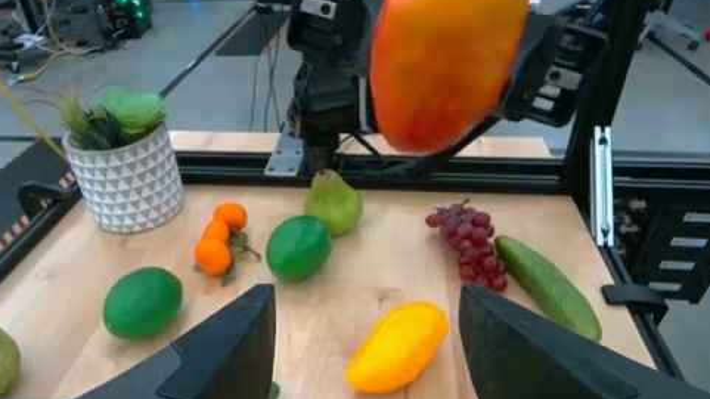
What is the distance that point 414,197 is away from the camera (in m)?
0.690

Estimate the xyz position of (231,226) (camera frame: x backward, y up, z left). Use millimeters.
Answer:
(-591, -35, 156)

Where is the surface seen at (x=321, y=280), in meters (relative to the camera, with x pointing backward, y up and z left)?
(-0.549, -0.094, 0.040)

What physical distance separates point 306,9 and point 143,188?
1.330 feet

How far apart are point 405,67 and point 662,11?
5043 millimetres

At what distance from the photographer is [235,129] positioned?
286.1cm

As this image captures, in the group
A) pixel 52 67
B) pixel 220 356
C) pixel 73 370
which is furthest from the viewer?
pixel 52 67

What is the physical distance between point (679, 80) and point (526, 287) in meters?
3.613

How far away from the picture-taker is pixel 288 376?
0.440 metres

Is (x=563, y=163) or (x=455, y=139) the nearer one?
(x=455, y=139)

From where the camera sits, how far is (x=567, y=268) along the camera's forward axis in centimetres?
56.5

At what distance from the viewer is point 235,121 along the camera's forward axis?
2.941 m

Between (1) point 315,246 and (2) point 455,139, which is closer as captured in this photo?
(2) point 455,139

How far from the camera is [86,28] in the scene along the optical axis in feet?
13.832

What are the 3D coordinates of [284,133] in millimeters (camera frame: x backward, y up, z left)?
(-805, 109, 120)

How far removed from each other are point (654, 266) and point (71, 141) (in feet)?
2.712

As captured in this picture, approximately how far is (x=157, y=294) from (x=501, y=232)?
16.49 inches

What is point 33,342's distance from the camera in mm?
471

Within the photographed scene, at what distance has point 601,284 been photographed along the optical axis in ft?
1.776

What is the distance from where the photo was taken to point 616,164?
0.720m

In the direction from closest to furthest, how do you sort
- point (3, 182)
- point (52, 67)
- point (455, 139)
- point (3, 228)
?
point (455, 139) < point (3, 228) < point (3, 182) < point (52, 67)

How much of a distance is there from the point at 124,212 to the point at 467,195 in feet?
1.535

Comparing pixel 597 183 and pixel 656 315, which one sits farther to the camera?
pixel 597 183
